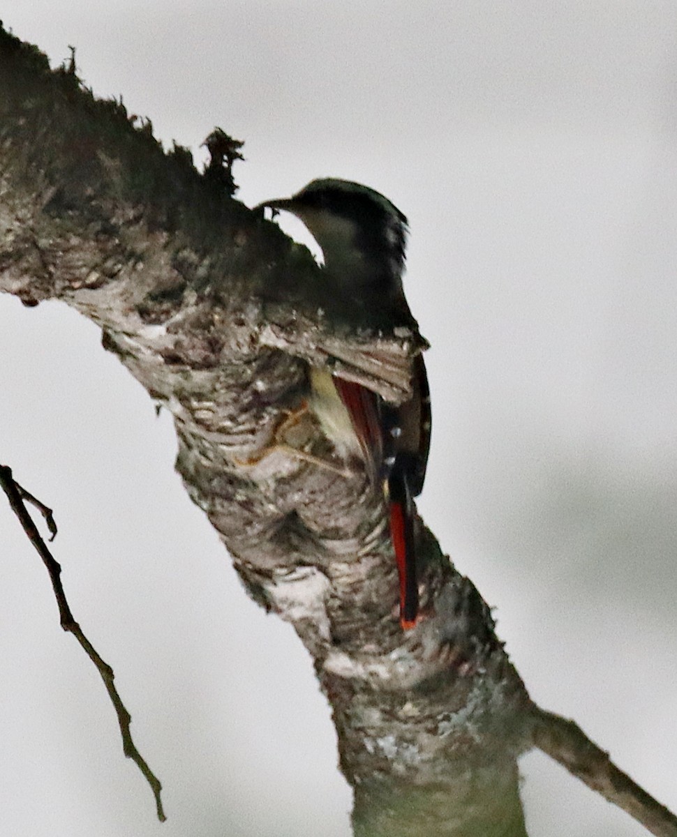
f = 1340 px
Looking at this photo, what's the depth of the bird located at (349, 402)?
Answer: Roughly 0.405 m.
